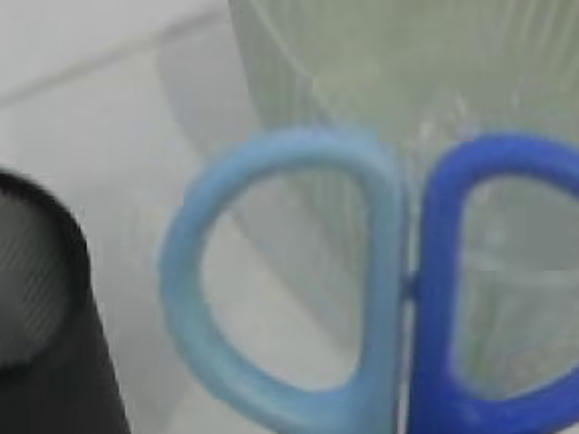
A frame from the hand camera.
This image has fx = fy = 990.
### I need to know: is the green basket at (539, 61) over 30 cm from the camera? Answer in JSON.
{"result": true}

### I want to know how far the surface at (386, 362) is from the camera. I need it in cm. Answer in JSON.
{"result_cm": 10.4}

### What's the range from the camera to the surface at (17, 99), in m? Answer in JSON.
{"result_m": 0.449}

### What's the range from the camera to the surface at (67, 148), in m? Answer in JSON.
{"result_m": 0.430}

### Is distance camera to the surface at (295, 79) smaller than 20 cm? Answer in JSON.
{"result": false}

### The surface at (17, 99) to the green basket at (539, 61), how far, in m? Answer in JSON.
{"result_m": 0.231}

